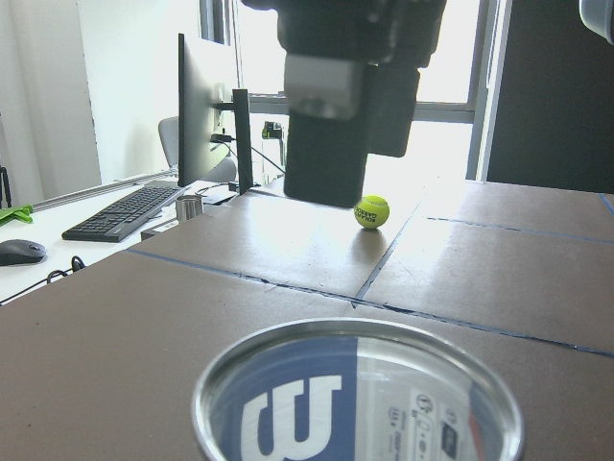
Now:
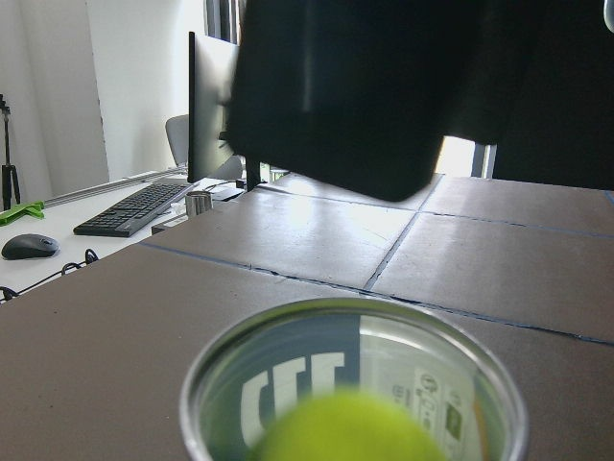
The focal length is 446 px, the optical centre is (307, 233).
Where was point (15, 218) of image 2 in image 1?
[3, 222]
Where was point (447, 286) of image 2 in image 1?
[441, 294]
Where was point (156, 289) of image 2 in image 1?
[143, 298]
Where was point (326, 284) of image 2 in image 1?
[317, 292]
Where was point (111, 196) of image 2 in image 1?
[102, 199]
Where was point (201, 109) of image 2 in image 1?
[192, 111]
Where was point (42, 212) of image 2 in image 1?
[31, 216]
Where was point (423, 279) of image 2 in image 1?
[416, 287]
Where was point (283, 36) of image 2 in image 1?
moved
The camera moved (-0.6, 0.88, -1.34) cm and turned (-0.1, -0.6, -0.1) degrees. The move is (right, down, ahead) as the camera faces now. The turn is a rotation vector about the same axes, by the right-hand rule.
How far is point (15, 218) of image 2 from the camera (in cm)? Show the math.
In image 1: (3, 222)
Lens distortion: small
Without the rotation = (3, 222) rotated by (0.1, 0.6, 0.1) degrees = (10, 221)
Shift in x = 10 − 15 = -5 px, too small to triangulate
Estimated depth ≈ 117.1 cm
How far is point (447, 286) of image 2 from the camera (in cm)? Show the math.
In image 1: (441, 294)
Lens distortion: small
Without the rotation = (441, 294) rotated by (0.1, 0.6, 0.1) degrees = (446, 294)
Shift in y = 294 − 286 = 8 px, too small to triangulate
Estimated depth ≈ 61.8 cm
